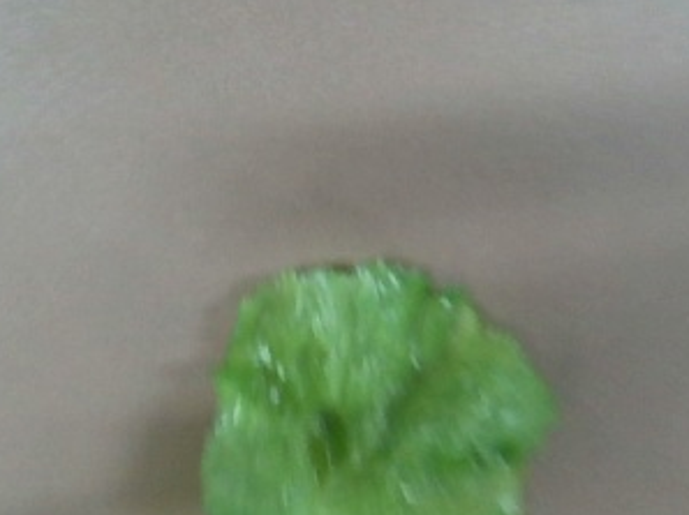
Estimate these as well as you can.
depth reading for the leaf at (366, 486) ... 27.5 cm
lens-to-surface at (241, 400) distance ... 25.7 cm
the surface at (588, 400) camera distance ... 29.4 cm
distance from camera to the surface at (197, 486) ... 27.8 cm
the surface at (146, 139) observed depth ... 26.0 cm
depth at the surface at (158, 84) ... 25.8 cm
